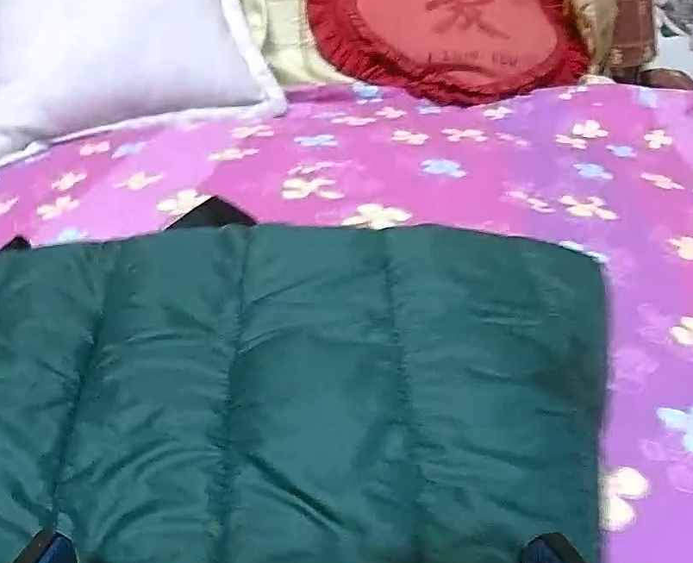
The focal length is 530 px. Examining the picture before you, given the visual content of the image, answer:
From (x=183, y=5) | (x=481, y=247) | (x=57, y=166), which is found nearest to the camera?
(x=481, y=247)

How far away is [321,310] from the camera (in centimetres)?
16.7

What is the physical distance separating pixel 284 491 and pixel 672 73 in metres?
0.999

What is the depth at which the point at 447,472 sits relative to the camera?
0.417ft

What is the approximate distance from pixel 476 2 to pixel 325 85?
28.7cm

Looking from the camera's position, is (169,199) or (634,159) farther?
(634,159)

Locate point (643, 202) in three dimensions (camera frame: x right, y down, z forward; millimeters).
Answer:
(261, -81, 417)

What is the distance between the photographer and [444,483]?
0.410 ft

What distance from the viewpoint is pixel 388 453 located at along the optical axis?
0.424 ft

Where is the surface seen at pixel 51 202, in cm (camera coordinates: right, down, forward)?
(-26.2, -8.2, 42.8)

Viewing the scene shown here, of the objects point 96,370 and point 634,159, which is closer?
point 96,370

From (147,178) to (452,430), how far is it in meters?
0.394

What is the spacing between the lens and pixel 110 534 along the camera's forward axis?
108 mm

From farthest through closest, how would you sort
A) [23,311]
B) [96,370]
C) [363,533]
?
[23,311], [96,370], [363,533]

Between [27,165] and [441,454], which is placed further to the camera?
[27,165]

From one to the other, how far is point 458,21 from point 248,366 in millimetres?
777

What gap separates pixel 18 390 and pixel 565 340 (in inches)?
6.88

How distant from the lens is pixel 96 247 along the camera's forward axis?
0.650ft

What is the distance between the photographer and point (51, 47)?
582 mm

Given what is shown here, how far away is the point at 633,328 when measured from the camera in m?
0.268

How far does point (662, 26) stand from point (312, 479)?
1096 millimetres

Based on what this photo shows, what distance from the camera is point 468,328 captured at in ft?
0.538

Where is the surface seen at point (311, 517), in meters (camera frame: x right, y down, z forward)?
(-0.008, 0.055, 0.115)
